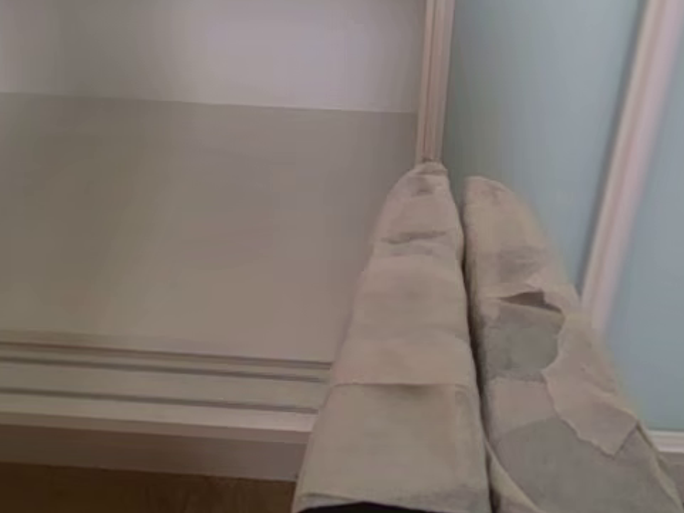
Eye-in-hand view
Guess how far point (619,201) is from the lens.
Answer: 67.8 centimeters
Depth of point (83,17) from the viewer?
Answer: 115.7 centimeters
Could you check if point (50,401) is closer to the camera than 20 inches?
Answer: no
